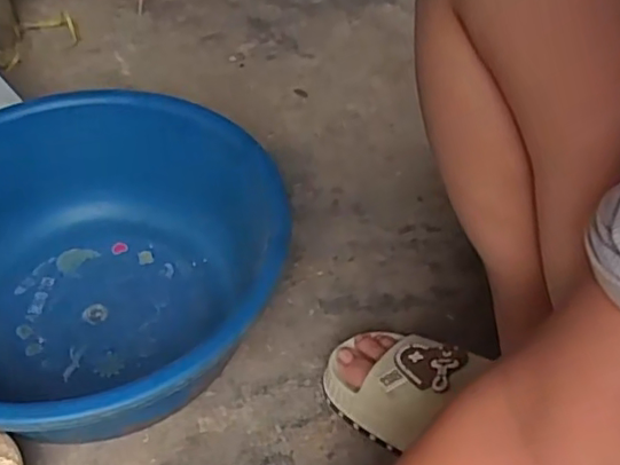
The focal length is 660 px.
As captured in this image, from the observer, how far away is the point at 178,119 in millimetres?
718

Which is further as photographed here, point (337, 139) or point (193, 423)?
point (337, 139)

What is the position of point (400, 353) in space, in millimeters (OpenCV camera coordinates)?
(78, 108, 595)

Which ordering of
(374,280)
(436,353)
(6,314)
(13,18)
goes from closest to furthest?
(436,353) < (6,314) < (374,280) < (13,18)

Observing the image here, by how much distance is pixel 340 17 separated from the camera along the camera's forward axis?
1.13 meters

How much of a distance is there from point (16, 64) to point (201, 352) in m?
0.70

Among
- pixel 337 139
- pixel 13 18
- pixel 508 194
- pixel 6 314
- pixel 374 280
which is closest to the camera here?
pixel 508 194

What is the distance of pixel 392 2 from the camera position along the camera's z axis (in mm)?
1161

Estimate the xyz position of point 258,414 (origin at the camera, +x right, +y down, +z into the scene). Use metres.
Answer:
(-0.050, 0.175, 0.621)

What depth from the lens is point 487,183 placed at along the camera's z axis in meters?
0.40

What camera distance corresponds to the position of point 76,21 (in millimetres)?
1077

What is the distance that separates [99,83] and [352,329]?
58.6 cm

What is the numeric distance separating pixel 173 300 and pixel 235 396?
0.14 m

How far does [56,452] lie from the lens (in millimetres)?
573

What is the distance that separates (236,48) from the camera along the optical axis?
106.7 centimetres

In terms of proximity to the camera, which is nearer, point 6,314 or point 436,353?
point 436,353

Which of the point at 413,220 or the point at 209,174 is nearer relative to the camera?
the point at 209,174

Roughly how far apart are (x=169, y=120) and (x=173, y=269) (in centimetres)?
16.6

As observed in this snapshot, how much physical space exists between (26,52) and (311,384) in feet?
2.38

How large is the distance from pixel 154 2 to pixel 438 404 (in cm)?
88.9

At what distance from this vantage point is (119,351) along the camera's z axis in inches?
25.96

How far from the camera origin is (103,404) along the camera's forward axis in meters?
0.46

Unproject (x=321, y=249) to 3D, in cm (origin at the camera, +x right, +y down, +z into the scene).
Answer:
(1.0, 2.0, 77.0)
